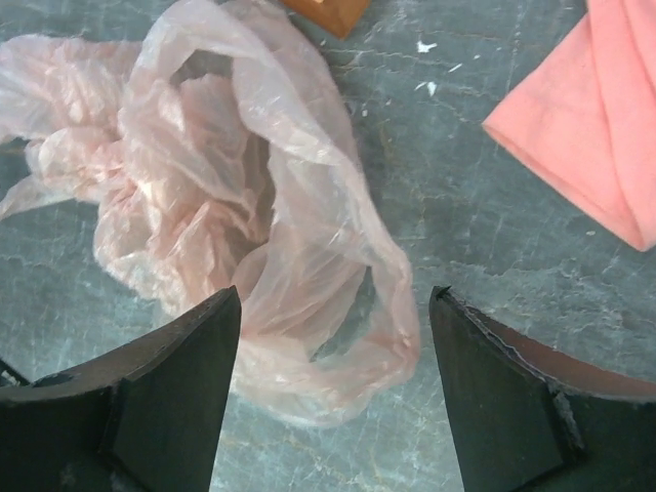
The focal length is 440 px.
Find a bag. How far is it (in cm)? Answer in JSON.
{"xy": [182, 127], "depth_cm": 19.4}
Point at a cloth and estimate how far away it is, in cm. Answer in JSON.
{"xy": [623, 120], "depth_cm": 23.2}
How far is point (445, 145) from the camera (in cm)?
26.2
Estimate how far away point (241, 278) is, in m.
0.236
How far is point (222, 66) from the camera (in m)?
0.229
